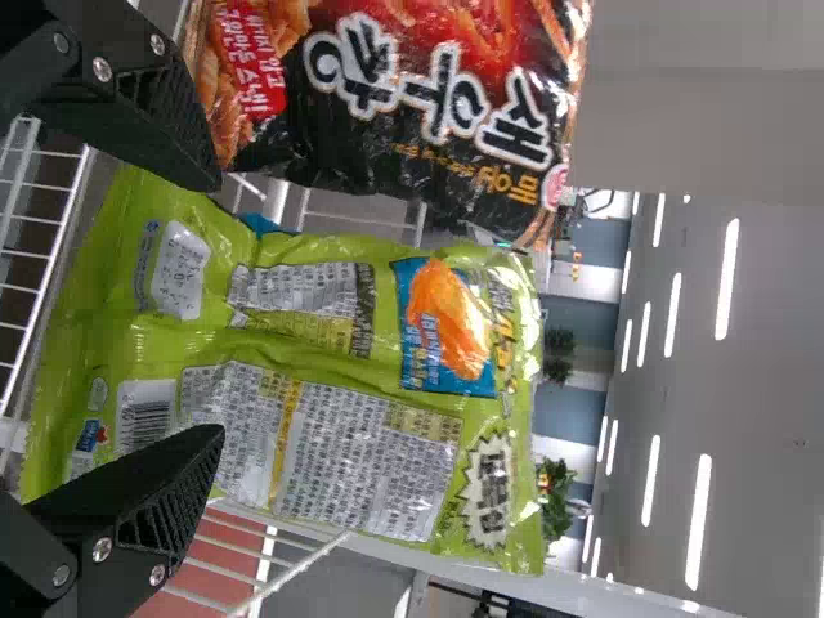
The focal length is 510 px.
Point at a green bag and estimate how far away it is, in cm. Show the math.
Position in the image: (322, 386)
Edge pixels: (46, 329), (533, 400)
Size in the image = √((533 - 46)² + (400 - 329)²) = 492 px
Physical size ≈ 22.3 cm
Distance from the camera = focal length · physical size / size in the image = 510 · 22.3 / 492 = 23.1 cm
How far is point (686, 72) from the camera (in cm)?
126.9
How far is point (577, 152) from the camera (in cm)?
170.6
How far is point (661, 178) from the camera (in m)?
1.763
